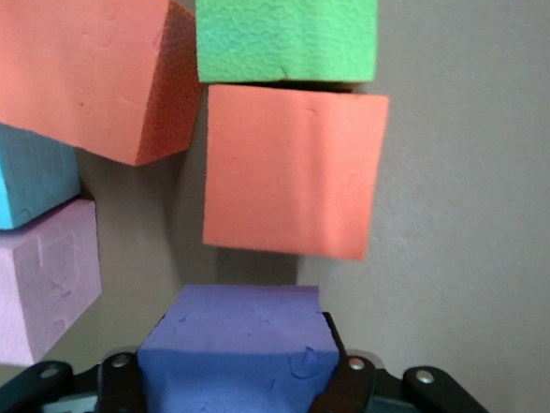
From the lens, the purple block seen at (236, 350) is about 11.5 centimetres away.
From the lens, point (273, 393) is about 11.3 centimetres away.
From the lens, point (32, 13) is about 12.3 centimetres away.
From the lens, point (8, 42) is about 12.6 centimetres away.
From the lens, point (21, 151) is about 15.3 centimetres away.
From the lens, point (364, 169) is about 12.5 centimetres away.
